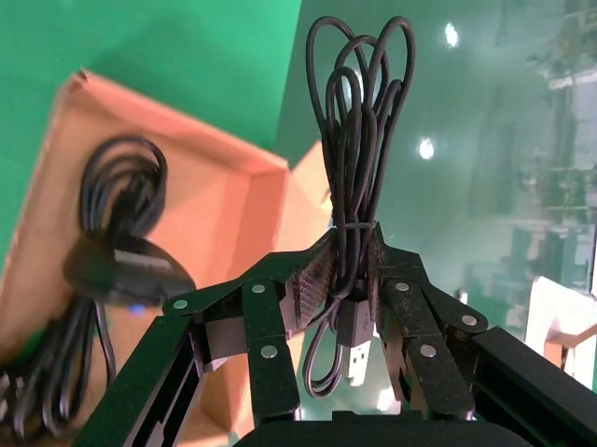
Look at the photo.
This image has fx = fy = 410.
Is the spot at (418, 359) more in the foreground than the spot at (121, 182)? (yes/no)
yes
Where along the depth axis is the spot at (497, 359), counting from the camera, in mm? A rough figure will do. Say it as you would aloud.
eighty-five millimetres
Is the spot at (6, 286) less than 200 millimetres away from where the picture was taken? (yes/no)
no
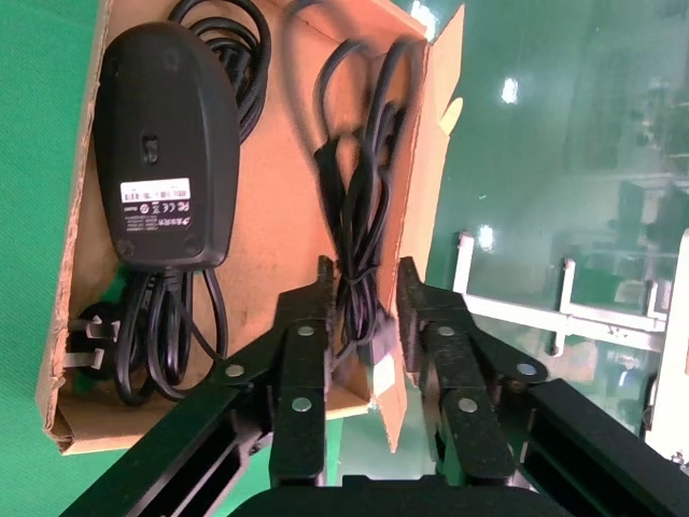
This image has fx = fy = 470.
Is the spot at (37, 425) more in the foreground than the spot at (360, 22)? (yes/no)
yes
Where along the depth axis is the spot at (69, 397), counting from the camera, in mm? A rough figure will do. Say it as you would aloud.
two hundred ten millimetres
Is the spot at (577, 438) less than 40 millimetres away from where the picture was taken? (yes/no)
no
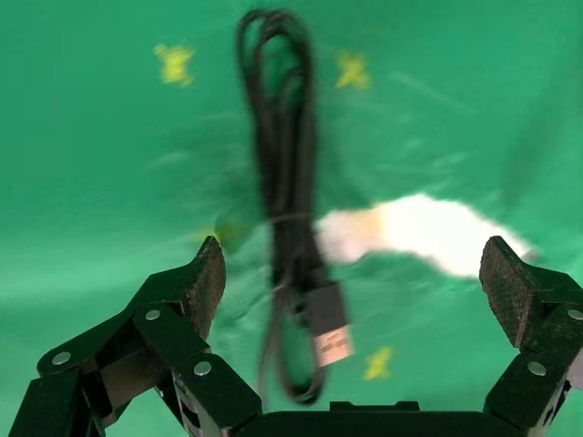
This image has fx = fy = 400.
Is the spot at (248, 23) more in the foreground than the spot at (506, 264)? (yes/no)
no
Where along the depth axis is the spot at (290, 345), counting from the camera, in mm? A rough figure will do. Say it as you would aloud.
one hundred seventy millimetres
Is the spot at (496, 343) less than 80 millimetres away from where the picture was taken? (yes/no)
no
